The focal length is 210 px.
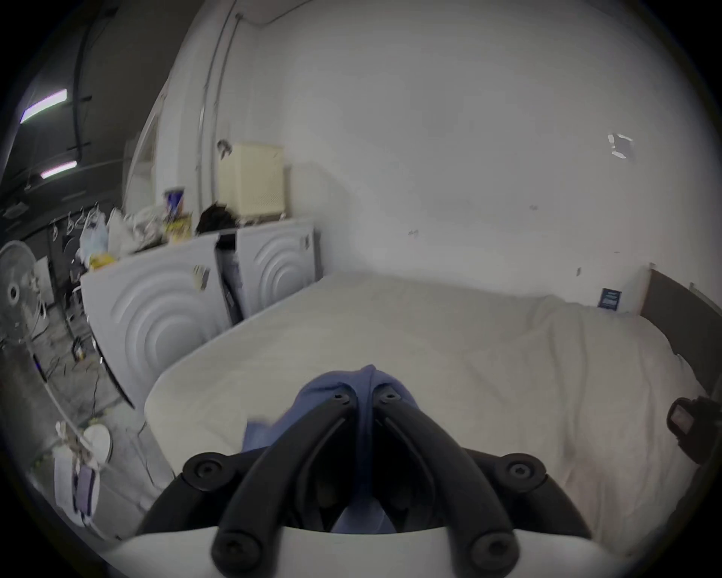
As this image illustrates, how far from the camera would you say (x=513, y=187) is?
0.815 m

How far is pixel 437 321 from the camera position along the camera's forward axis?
734 mm

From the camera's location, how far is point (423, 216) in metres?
1.081

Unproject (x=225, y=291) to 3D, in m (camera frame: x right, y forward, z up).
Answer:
(-0.607, 0.834, -0.007)

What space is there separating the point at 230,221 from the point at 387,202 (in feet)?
2.894

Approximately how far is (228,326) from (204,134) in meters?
1.593

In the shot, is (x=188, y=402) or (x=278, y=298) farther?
(x=278, y=298)

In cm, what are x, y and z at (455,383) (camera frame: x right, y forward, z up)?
(22.5, 45.2, -22.5)

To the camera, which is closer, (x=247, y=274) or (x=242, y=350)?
(x=242, y=350)

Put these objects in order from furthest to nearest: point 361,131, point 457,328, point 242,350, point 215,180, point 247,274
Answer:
1. point 215,180
2. point 361,131
3. point 247,274
4. point 457,328
5. point 242,350

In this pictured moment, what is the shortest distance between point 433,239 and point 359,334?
0.716 m

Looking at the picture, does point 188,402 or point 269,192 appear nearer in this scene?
point 188,402

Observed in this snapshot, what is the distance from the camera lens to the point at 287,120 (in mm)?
1242

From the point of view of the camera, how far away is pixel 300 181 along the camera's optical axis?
4.460ft

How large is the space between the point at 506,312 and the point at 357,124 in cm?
130.4

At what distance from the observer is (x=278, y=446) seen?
5.5 cm

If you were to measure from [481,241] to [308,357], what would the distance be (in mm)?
978

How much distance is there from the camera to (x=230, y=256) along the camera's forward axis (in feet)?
2.679

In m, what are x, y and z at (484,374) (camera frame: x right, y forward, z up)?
(0.319, 0.467, -0.220)

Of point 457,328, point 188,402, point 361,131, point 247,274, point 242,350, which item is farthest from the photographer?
point 361,131

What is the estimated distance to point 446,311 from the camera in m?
0.810

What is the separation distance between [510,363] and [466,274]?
660 millimetres

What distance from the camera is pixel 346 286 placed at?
108.5cm
